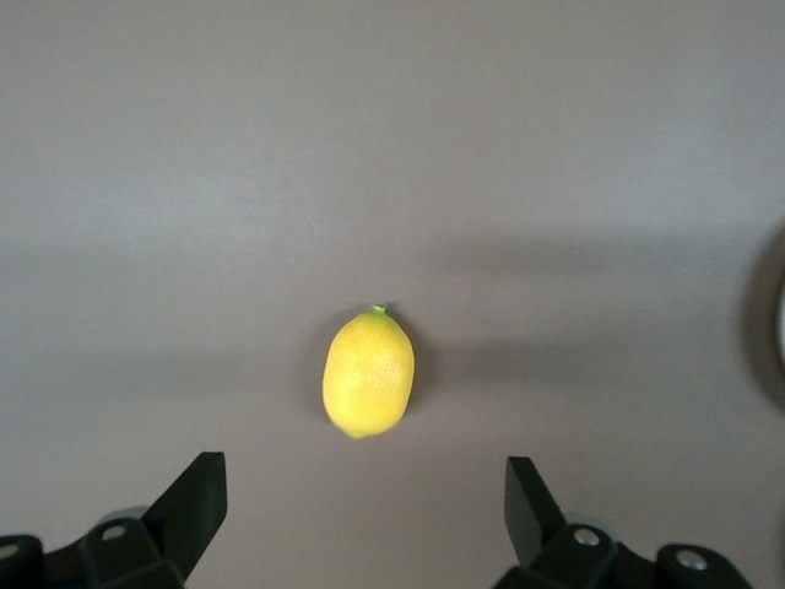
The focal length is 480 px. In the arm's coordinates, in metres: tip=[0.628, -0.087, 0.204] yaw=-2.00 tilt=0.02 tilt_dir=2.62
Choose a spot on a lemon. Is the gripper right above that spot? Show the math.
Lemon: at (368, 373)
Going straight down, the gripper lands at: (381, 368)
Gap right in the image ≈ -0.010 m
Gap up in the image ≈ -0.003 m
Image right, in the arm's axes = (cos(yaw), sin(yaw)) = (cos(-2.00), sin(-2.00)) = (-0.416, -0.909)
Image up, in the arm's axes = (-sin(yaw), cos(yaw)) = (0.909, -0.416)
Move = gap right × image right + gap up × image up = -0.010 × (-0.416, -0.909) + (-0.003) × (0.909, -0.416) = (0.001, 0.010) m
Target = tip + move = (0.628, -0.087) + (0.001, 0.010) = (0.629, -0.077) m
Length of the move = √(0.001² + 0.010²) = 0.010 m
Lined up (within 0.02 m)? 0.010 < 0.02, so yes
